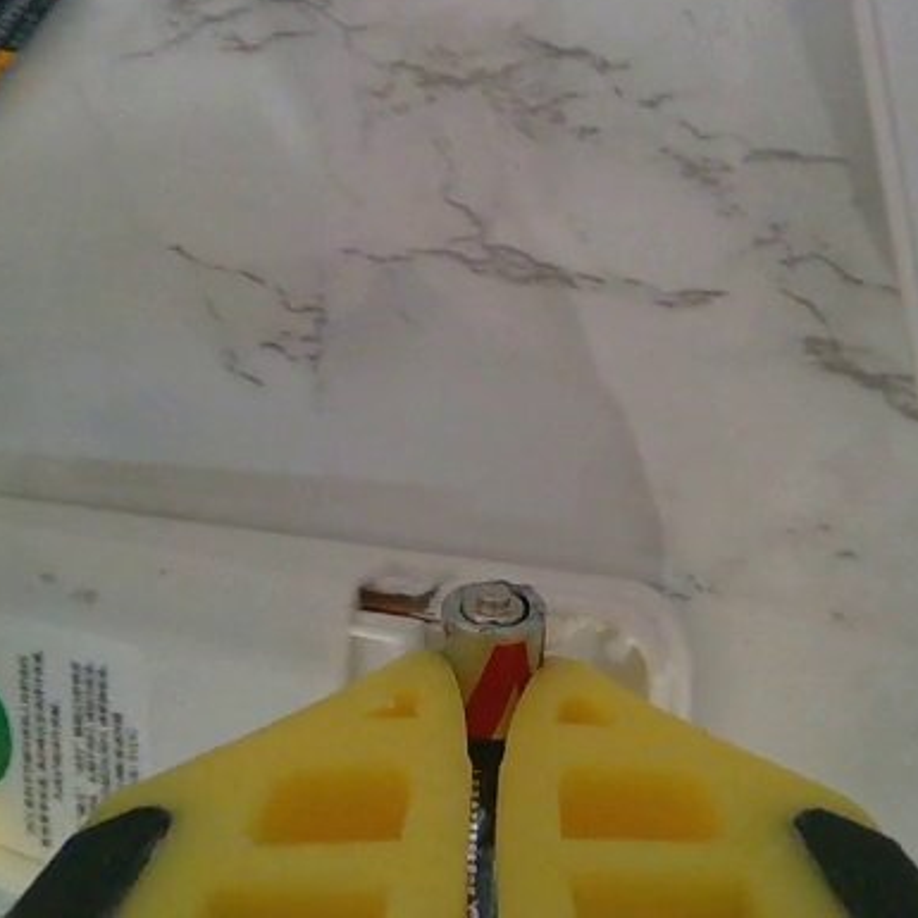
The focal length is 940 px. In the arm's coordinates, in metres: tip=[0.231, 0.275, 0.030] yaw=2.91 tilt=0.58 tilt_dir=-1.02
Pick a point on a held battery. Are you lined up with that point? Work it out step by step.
Held battery: at (494, 664)
Where the gripper would land: (542, 667)
Offset right in the image ≈ 0.004 m
Offset up in the image ≈ 0.008 m
Image right, in the arm's axes = (cos(yaw), sin(yaw)) = (cos(2.91), sin(2.91)) = (-0.973, 0.230)
Image up, in the arm's axes = (-sin(yaw), cos(yaw)) = (-0.230, -0.973)
Move = offset right * image right + offset up * image up = 0.004 * (-0.973, 0.230) + 0.008 * (-0.230, -0.973) = (-0.006, -0.007) m
New position = tip + move = (0.231, 0.275) + (-0.006, -0.007) = (0.225, 0.268) m
Distance to move = sqrt((-0.006)^2 + (-0.007)^2) = 0.009 m
Lined up (within 0.02 m)? 0.009 < 0.02, so yes
